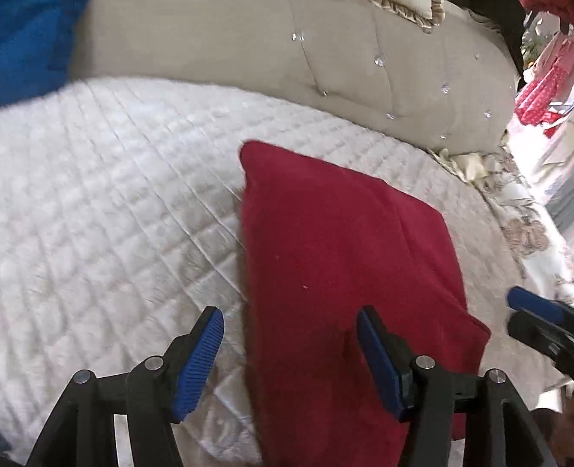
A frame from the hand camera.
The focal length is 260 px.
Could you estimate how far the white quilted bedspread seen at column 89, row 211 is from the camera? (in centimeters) That's 20.0 centimetres.
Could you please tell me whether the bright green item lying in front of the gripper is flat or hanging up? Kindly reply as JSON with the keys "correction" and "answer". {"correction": "The item is dark red, not bright green.", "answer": "It is lying on the quilted surface rather than hanging up."}
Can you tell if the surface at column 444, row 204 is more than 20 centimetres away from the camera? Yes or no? Yes
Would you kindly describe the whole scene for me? A piece of clothing lies on a pale quilted cover with a small floral pattern, with a beige padded surface behind it. Blue-tipped gripper fingers with black parts reach in from the lower edge and the right side. Frilly patterned fabric is visible at the right, and something blue sits in the top left corner.
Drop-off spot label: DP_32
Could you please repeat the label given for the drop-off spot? DP_32
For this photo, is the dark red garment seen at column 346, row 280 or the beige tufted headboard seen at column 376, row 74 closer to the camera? The dark red garment is nearer.
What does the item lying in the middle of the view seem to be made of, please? Soft woven or knitted fabric.
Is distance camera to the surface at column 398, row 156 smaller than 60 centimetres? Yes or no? Yes
